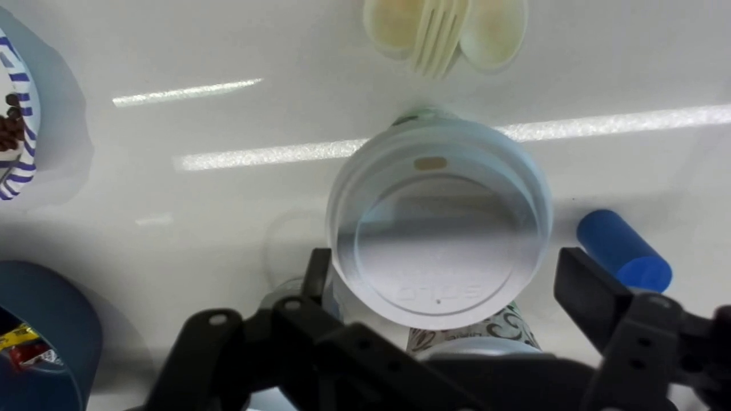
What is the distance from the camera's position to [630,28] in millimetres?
233

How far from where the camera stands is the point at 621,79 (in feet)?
0.801

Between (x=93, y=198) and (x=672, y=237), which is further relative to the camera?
(x=93, y=198)

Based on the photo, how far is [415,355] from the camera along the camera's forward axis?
210 millimetres

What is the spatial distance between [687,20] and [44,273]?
467 millimetres

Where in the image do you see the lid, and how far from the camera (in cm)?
(440, 234), 15.2 cm

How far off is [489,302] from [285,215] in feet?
0.576

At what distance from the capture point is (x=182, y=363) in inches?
3.64

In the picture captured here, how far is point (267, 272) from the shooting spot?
32.3cm

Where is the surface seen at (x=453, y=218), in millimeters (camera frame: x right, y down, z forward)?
(31, 4, 149)

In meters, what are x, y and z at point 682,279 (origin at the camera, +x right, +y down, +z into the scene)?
(0.220, 0.050, 0.293)

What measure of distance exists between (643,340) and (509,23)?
188 mm

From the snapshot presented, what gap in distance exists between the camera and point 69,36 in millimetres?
264

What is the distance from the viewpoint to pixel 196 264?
1.069 feet

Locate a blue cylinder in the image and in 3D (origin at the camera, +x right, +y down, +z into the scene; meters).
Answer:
(622, 248), at (0.144, 0.023, 0.236)

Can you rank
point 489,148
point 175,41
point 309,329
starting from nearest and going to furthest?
point 309,329, point 489,148, point 175,41

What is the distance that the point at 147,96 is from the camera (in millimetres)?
274

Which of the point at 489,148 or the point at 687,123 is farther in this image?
the point at 687,123

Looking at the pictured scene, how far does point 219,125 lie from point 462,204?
193 mm
